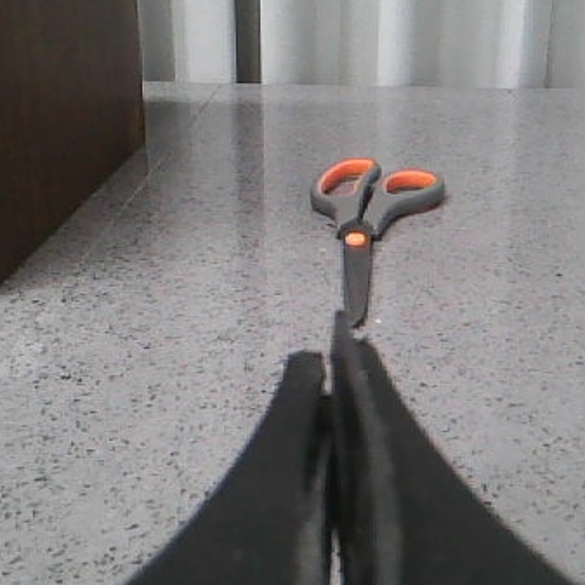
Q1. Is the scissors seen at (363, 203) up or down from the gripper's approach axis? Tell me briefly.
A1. It's down in the gripper's frame.

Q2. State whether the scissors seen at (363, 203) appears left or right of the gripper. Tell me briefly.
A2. Looks like right.

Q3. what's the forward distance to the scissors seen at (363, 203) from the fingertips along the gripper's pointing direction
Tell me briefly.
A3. 35.5 centimetres or so.

